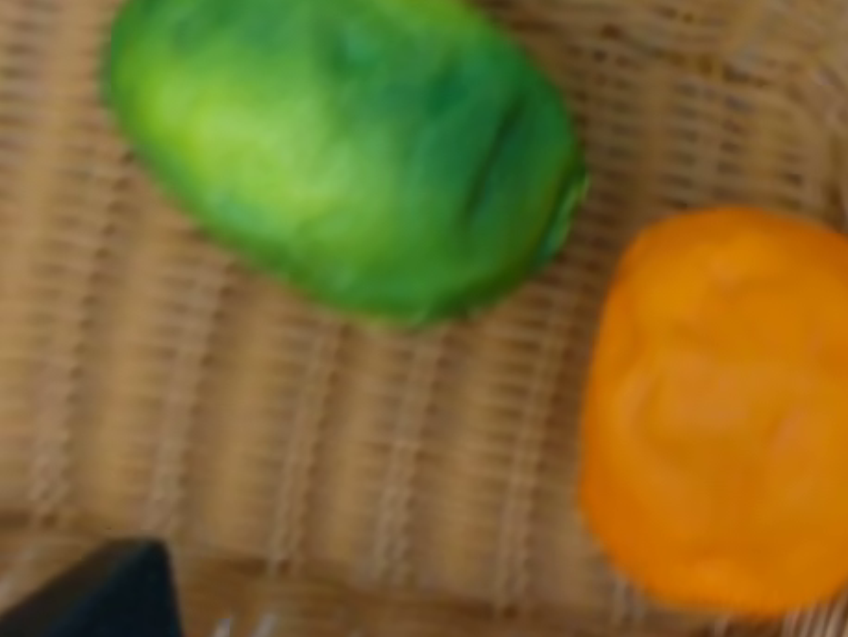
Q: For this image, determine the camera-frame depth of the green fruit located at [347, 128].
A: 18.9 centimeters.
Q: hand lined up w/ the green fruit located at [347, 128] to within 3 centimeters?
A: No.
